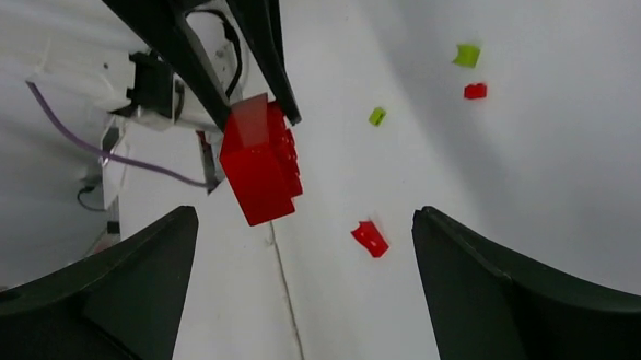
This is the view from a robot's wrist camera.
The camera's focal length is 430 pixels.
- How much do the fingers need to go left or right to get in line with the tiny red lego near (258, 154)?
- left 1.6 centimetres
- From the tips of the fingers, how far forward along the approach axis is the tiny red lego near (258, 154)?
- 2.0 centimetres
